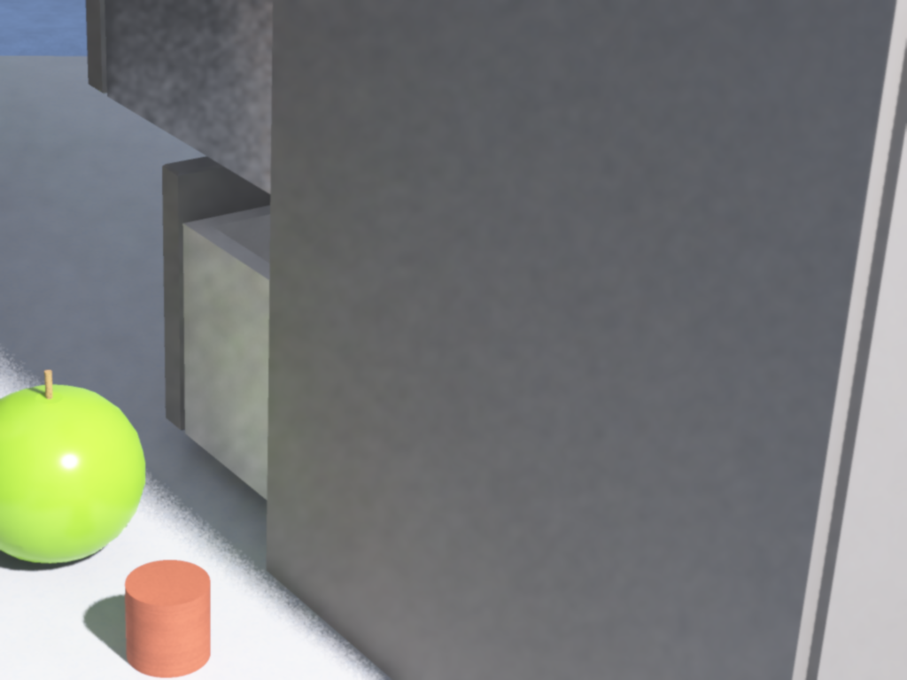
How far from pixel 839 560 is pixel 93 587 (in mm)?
305

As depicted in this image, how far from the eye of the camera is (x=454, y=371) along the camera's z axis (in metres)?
0.554

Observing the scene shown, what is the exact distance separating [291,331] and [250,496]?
12.0cm

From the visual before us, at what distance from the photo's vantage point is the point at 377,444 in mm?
598

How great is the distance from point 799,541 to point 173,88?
1.092ft

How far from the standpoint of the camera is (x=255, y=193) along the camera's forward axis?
724mm

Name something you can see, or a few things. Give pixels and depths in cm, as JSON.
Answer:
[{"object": "cylinder", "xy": [167, 618], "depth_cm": 60.7}]

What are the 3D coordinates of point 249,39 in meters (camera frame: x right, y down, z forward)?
(-0.069, -0.101, 0.641)

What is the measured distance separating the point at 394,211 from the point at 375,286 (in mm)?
29

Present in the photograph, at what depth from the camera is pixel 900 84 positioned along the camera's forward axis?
0.403 m

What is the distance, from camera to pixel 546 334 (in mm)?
514

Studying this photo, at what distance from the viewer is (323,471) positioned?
2.065 ft

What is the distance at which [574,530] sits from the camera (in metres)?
0.524

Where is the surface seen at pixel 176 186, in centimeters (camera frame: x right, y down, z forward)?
(-10.2, -5.7, 70.2)

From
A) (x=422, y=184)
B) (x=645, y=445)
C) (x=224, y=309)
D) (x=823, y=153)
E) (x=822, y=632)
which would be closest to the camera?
(x=823, y=153)

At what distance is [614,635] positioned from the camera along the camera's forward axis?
0.519 m

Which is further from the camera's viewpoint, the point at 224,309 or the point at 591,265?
the point at 224,309

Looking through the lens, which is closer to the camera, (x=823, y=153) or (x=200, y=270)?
(x=823, y=153)
